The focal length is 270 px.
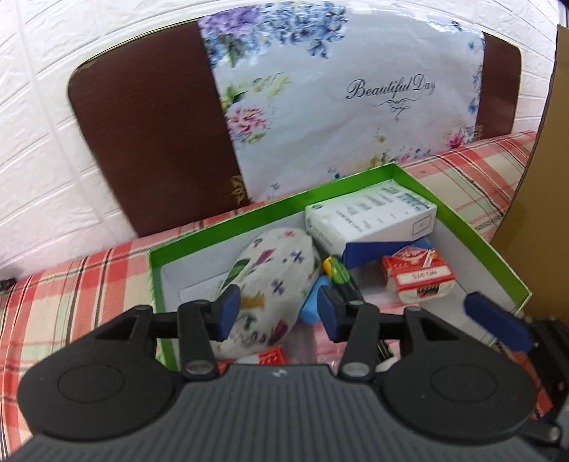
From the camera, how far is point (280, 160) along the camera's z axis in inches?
13.14

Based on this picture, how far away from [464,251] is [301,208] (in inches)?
6.73

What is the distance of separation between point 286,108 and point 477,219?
0.938 feet

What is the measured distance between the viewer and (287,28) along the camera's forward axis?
0.23m

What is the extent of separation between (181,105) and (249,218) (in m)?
0.15

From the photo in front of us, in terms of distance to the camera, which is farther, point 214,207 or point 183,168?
point 214,207

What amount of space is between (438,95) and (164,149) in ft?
1.35

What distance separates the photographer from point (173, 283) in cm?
25.4

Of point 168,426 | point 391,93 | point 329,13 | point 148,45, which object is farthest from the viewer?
point 391,93

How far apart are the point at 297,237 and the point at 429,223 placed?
0.14 metres

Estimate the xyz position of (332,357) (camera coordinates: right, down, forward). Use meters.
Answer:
(0.040, 0.093, 0.176)

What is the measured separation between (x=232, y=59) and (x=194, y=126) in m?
0.09

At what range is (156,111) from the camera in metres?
0.25

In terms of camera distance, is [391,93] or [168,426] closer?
[168,426]

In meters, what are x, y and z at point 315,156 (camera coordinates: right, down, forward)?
(0.051, -0.099, 0.347)

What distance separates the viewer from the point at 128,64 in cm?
20.5

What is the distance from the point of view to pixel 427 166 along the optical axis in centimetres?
37.2

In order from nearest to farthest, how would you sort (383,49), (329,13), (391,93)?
1. (329,13)
2. (383,49)
3. (391,93)

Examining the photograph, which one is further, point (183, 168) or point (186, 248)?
point (183, 168)

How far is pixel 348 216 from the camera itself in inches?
9.17

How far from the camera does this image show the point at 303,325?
20.9 centimetres

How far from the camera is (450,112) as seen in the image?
360mm

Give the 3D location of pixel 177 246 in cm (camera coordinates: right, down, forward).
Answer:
(-9.0, 1.5, 22.8)
